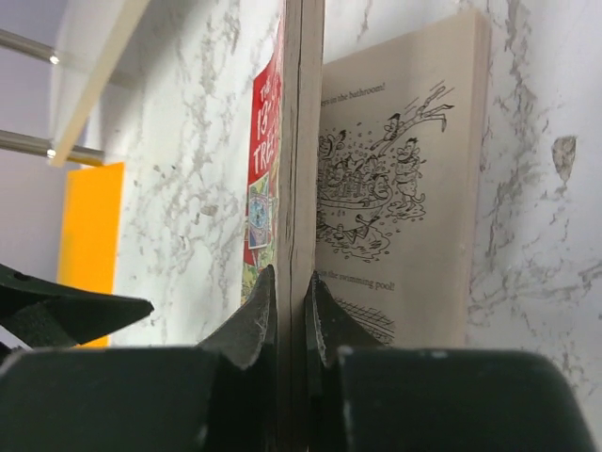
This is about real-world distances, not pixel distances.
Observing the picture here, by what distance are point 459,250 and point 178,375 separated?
131 mm

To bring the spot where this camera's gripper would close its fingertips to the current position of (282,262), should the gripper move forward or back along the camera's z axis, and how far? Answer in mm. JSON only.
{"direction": "back", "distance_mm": 42}

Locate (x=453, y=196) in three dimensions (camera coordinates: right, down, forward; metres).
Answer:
(0.060, -0.012, 0.142)

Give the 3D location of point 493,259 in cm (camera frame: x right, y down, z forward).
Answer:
(7.4, 1.2, 13.9)

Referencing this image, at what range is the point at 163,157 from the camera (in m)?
0.377

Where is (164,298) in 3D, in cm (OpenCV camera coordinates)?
(-12.9, 6.9, 35.0)

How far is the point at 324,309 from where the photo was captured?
0.327ft

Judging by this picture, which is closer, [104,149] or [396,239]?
[396,239]

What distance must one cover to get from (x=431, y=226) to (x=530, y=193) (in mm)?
37

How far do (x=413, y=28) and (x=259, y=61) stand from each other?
126mm

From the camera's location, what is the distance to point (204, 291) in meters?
0.295

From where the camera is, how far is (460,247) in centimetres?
14.2

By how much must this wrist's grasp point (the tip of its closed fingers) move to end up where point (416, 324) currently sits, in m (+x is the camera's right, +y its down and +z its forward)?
(0.050, 0.019, 0.002)

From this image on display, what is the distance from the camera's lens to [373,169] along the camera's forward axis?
167 mm

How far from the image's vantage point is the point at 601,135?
0.118 metres

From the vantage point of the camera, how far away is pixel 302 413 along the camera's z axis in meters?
0.113

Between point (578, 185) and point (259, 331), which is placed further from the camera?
point (578, 185)

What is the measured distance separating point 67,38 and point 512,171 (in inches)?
22.32

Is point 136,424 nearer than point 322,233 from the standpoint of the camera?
Yes

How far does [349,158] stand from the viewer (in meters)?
0.177

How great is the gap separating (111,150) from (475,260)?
20.24 inches

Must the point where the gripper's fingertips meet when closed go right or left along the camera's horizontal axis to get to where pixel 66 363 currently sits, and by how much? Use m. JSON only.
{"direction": "left", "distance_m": 0.020}

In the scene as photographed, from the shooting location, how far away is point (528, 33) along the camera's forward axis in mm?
136

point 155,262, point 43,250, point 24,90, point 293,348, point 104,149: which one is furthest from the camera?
point 43,250

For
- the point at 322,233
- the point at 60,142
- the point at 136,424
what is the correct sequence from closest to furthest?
the point at 136,424
the point at 322,233
the point at 60,142

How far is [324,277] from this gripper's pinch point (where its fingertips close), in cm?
3.6

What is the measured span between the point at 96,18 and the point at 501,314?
0.440 m
